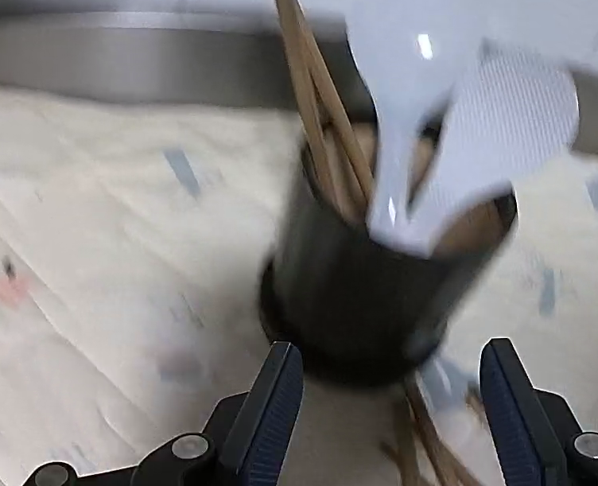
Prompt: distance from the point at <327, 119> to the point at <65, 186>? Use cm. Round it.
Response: 19 cm.

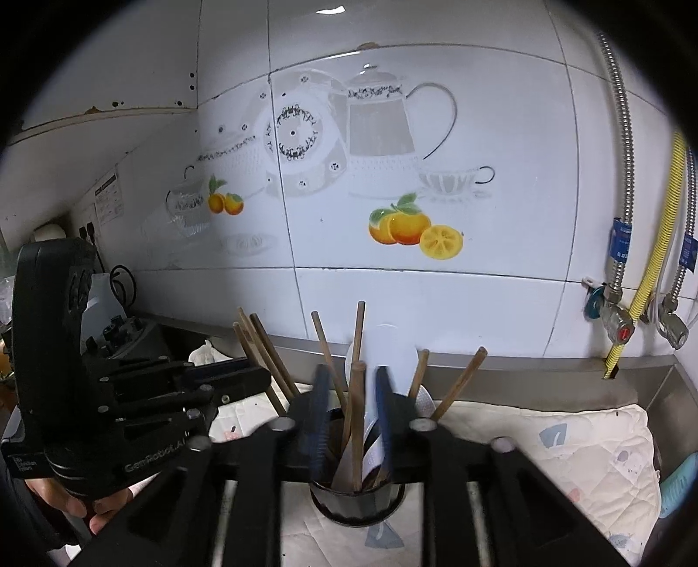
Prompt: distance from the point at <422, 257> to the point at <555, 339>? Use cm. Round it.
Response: 21 cm.

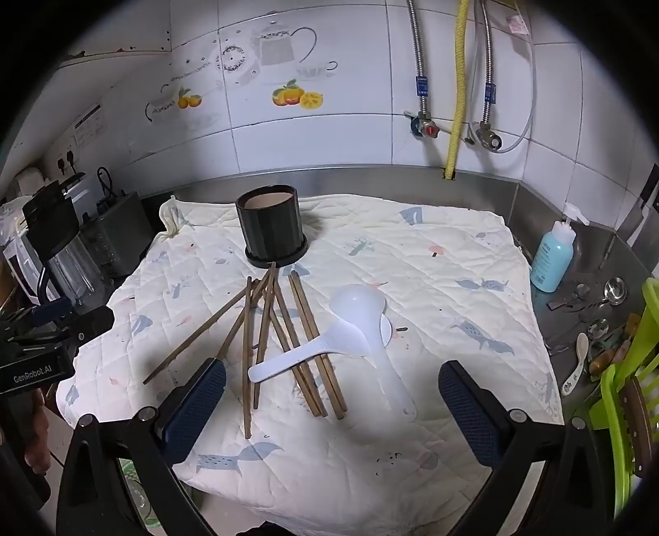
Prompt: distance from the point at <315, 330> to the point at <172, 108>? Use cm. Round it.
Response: 57 cm.

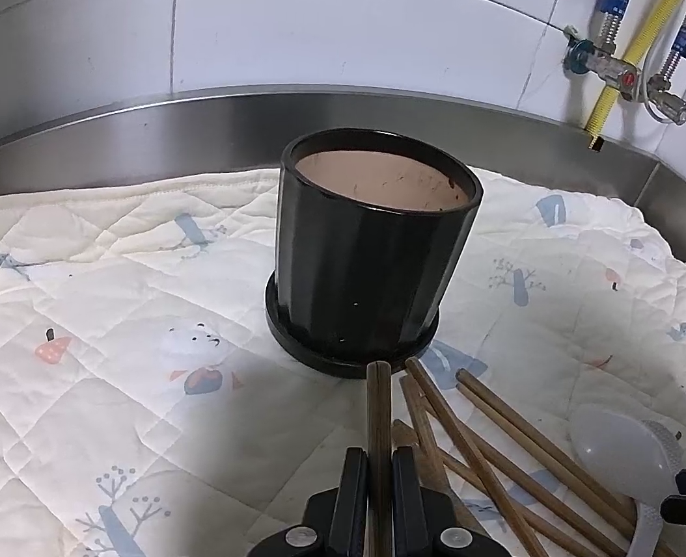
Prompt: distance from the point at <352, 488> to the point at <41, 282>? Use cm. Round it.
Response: 29 cm.

